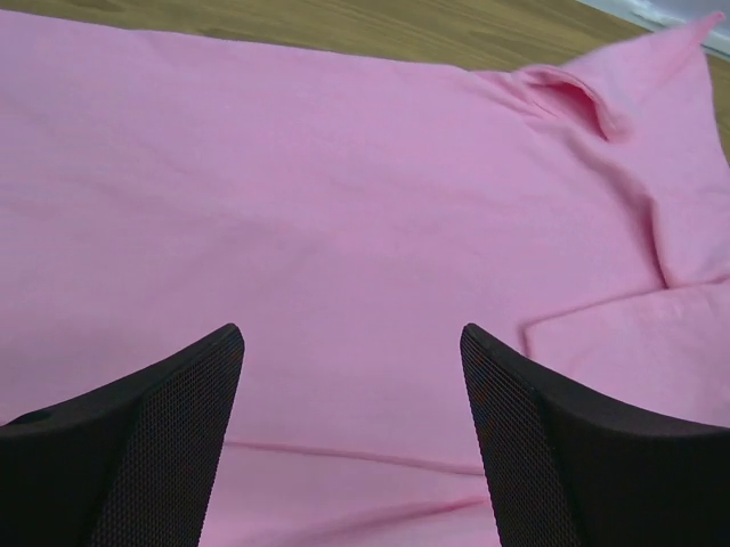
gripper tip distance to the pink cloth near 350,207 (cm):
15.7
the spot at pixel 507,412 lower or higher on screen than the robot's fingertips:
lower
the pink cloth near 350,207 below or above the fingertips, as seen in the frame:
above
